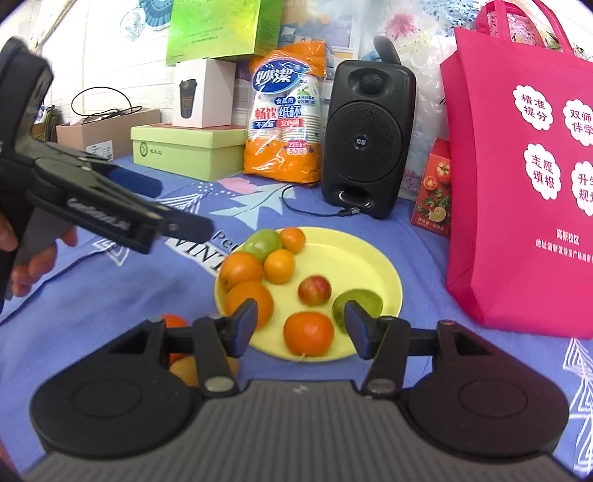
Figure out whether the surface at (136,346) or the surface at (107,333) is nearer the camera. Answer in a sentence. The surface at (107,333) and the surface at (136,346) differ in depth, and the closer of them is the surface at (136,346).
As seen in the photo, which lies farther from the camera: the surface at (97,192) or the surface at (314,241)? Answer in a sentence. When the surface at (97,192) and the surface at (314,241) are compared by camera distance, the farther is the surface at (314,241).
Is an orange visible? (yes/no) yes
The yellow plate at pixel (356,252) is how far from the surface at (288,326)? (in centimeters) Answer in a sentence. The distance from the surface at (288,326) to the yellow plate at pixel (356,252) is 14.7 cm.
